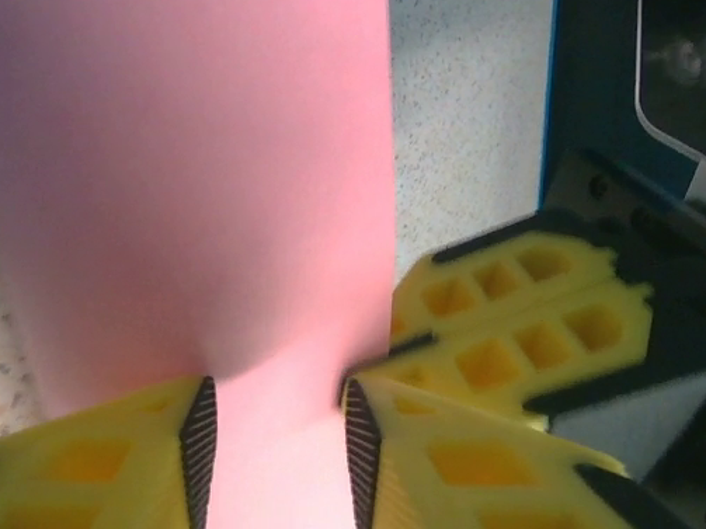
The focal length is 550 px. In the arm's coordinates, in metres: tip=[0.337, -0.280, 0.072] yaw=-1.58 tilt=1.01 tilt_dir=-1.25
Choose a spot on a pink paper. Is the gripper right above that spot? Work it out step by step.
Pink paper: at (159, 41)
Going straight down, the gripper lands at: (206, 375)
Gap right in the image ≈ -0.012 m
Gap up in the image ≈ 0.060 m
Image right, in the arm's axes = (cos(yaw), sin(yaw)) = (cos(-1.58), sin(-1.58)) = (-0.009, -1.000)
Image up, in the arm's axes = (-sin(yaw), cos(yaw)) = (1.000, -0.009)
Move = gap right × image right + gap up × image up = -0.012 × (-0.009, -1.000) + 0.060 × (1.000, -0.009) = (0.060, 0.011) m
Goal = tip + move = (0.337, -0.280) + (0.060, 0.011) = (0.397, -0.269) m
Length of the move = √(0.060² + 0.011²) = 0.061 m
Lined up (within 0.02 m)? 0.061 ≥ 0.02, so no
